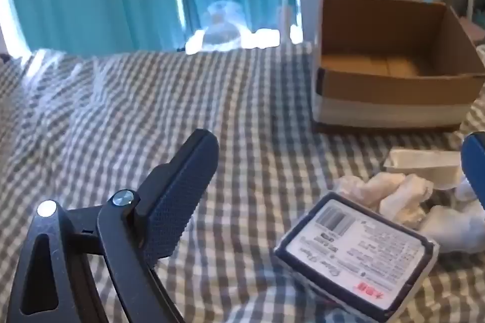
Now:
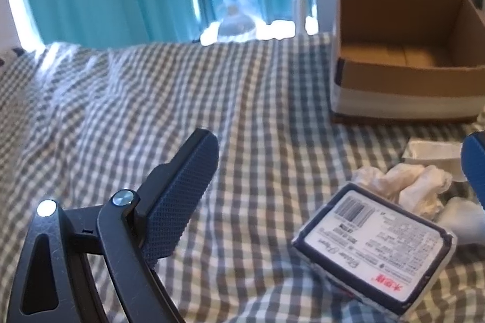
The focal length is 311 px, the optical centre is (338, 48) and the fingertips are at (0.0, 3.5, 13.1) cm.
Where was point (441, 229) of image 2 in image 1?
[422, 238]
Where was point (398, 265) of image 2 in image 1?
[380, 274]
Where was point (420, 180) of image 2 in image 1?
[401, 189]
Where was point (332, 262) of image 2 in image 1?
[314, 270]
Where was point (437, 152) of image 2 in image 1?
[418, 161]
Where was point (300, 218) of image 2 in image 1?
[282, 226]
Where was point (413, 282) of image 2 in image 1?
[395, 290]
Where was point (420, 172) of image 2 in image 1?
[400, 180]
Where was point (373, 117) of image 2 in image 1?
[355, 127]
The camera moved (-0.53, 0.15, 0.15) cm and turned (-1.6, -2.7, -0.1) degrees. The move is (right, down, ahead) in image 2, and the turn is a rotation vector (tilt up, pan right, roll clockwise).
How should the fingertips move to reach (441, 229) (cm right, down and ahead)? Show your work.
Match in image 1: (422, 238)
Lens distortion: too large to triangulate
Estimated depth ≈ 20.9 cm
Right of the camera ≈ 8.3 cm
Down from the camera ≈ 14.6 cm
Offset = (right, down, depth) − fingertips = (8.3, 14.6, 20.9) − (0.0, 3.5, 13.1) = (8.3, 11.1, 7.8) cm
Between the fingers? no
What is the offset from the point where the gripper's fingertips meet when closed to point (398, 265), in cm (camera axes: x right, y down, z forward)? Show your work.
Match in image 1: (380, 274)
Lens distortion: too large to triangulate
Estimated depth ≈ 18.7 cm
Right of the camera ≈ 4.5 cm
Down from the camera ≈ 16.2 cm
Offset = (right, down, depth) − fingertips = (4.5, 16.2, 18.7) − (0.0, 3.5, 13.1) = (4.5, 12.7, 5.6) cm
Between the fingers? no
